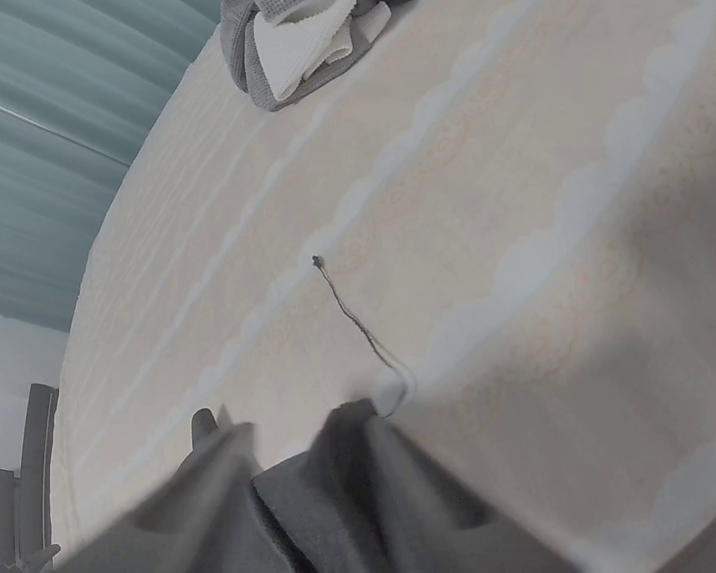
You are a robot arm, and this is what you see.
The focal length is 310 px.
Prompt: So how far is point (310, 381) from point (19, 266) in cm?
Response: 233.9

Prompt: Find the depth of point (415, 413). (in cm)
Response: 10.3

Prompt: Give me the range from the camera to point (28, 188). (in cm)
Response: 98.6

Prompt: Camera distance of point (151, 312) in cm?
Response: 28.6

Prompt: Depth comparison between point (310, 381) and point (45, 355): which is farther?
Response: point (45, 355)

